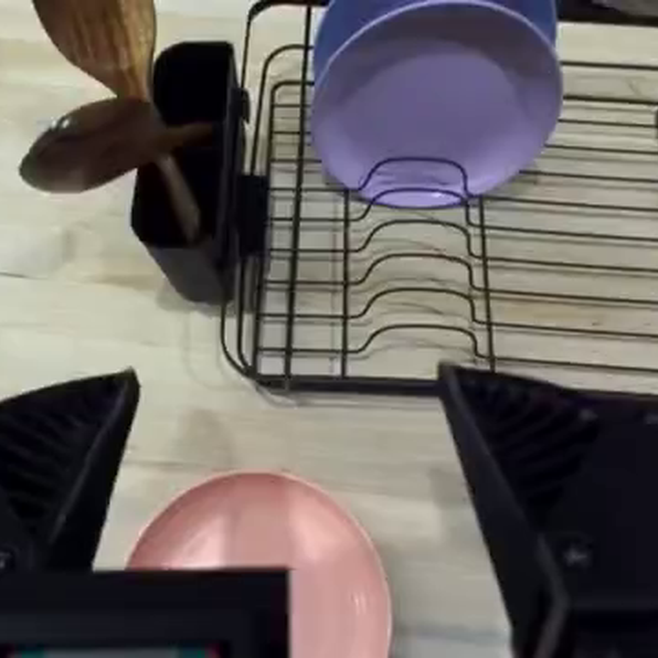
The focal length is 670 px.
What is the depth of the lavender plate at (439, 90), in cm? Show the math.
Real size ≈ 17.1 cm
Edges: (313, 104), (560, 104)
Size in pixels = 560 − 313 = 247 px
Distance from the camera = focal length × real size ÷ size in pixels = 670 × 17.1 ÷ 247 = 46.4 cm
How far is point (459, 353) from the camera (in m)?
0.501
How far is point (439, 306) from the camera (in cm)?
51.6
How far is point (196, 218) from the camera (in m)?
0.445
